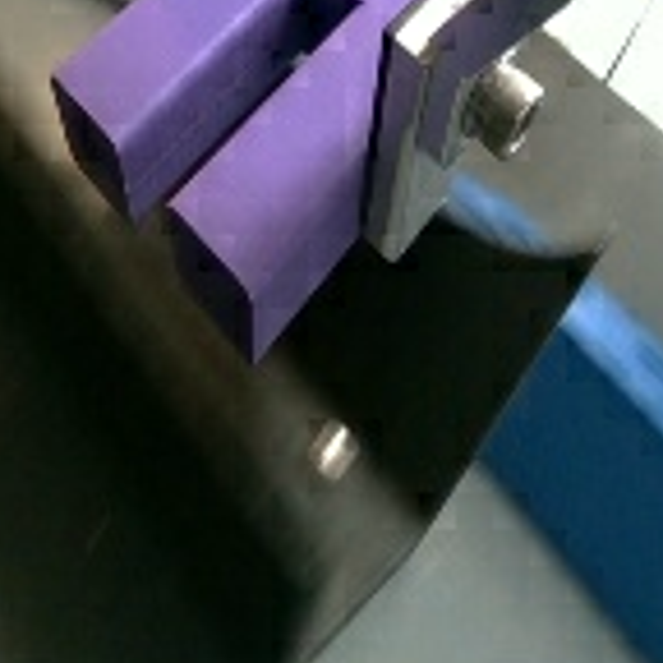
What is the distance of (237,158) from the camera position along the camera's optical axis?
0.412ft

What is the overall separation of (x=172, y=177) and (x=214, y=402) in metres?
0.049

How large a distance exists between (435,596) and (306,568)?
0.093 meters

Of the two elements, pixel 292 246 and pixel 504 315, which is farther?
pixel 504 315

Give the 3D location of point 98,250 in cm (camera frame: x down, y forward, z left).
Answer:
(-0.9, 10.5, 3.5)

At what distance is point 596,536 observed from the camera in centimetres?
25.3

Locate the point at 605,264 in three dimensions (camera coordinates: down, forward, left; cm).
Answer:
(-4.0, 57.5, -21.0)

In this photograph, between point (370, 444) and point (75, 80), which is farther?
point (370, 444)

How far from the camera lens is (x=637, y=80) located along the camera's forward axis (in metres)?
1.906

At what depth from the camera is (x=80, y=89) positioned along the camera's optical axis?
125 mm

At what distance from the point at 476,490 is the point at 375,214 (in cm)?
14.1

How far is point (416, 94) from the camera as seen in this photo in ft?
0.356

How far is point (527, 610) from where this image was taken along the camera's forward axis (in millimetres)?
216

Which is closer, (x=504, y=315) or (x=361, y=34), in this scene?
(x=361, y=34)

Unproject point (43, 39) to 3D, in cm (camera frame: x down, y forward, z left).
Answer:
(-8.6, 26.6, 11.3)

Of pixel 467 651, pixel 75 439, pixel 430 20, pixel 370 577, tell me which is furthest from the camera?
pixel 467 651

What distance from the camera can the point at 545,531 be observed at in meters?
0.260

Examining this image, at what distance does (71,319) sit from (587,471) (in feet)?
0.621

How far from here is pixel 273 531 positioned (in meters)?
0.103

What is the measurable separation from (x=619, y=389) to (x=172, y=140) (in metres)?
0.175

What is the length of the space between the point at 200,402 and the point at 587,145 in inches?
21.74

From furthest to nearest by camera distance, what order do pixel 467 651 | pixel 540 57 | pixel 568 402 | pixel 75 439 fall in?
1. pixel 540 57
2. pixel 568 402
3. pixel 467 651
4. pixel 75 439

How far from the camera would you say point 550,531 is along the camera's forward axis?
26.0 cm
